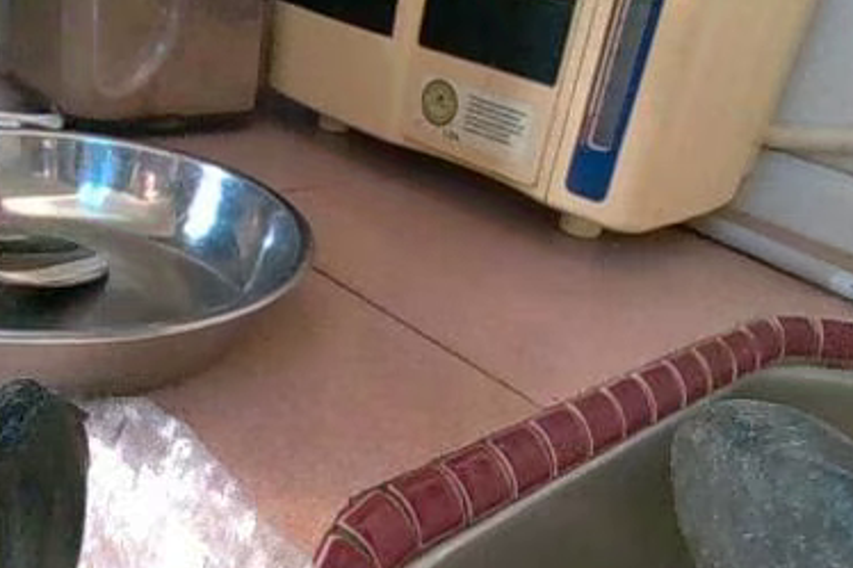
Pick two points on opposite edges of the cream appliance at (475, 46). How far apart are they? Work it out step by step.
Physical span ≈ 23.3 cm
Opposite edges: (274, 46), (797, 46)
Span in the image = 797 − 274 = 523 px
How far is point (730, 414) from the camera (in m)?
0.092
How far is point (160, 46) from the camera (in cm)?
41.2
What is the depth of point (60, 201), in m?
0.315
